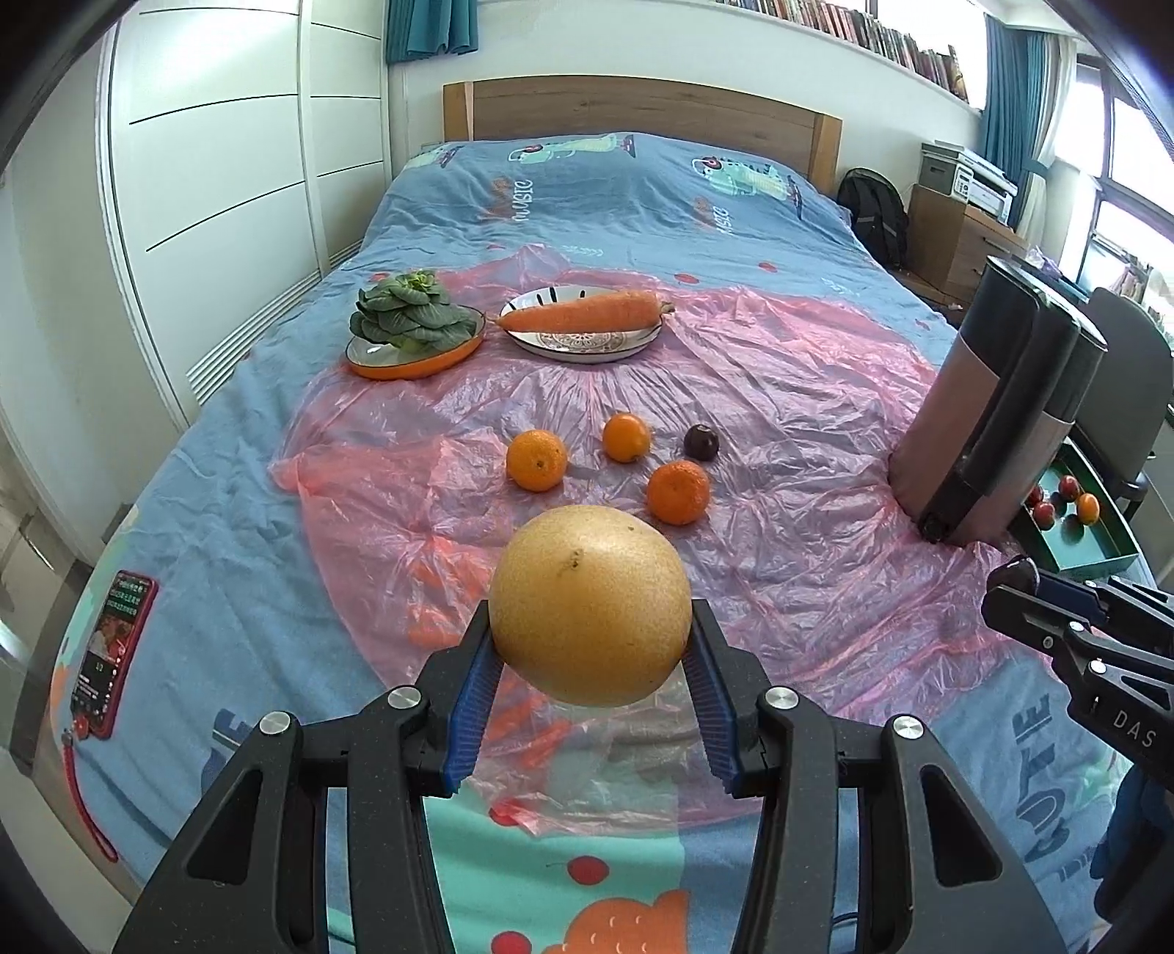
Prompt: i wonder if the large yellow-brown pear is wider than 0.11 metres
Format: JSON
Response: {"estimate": false}

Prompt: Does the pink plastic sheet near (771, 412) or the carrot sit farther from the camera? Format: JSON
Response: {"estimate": "carrot"}

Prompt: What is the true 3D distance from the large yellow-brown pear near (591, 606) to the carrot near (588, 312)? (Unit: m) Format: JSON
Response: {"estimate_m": 0.436}

